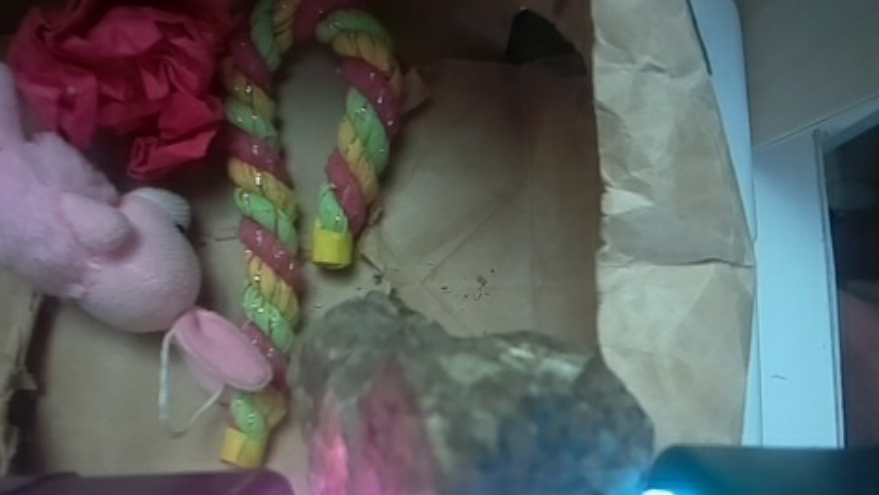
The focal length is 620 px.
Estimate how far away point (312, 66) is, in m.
0.20
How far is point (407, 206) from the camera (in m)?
0.20
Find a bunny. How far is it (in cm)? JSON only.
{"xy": [41, 210], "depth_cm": 14.6}
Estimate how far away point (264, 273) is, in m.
0.18
